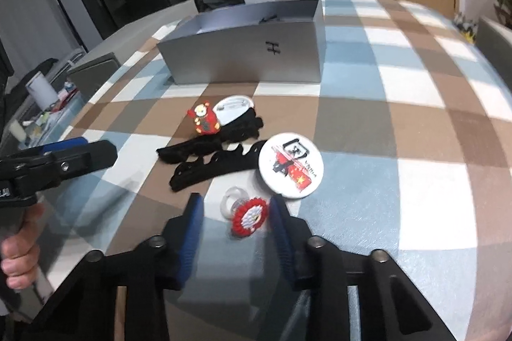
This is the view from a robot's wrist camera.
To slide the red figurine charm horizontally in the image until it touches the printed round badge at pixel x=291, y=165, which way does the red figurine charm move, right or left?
right
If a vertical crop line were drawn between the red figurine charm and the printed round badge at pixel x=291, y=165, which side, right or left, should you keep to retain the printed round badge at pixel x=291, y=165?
right
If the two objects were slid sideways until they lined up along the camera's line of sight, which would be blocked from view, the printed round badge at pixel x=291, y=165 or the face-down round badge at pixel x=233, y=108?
the face-down round badge
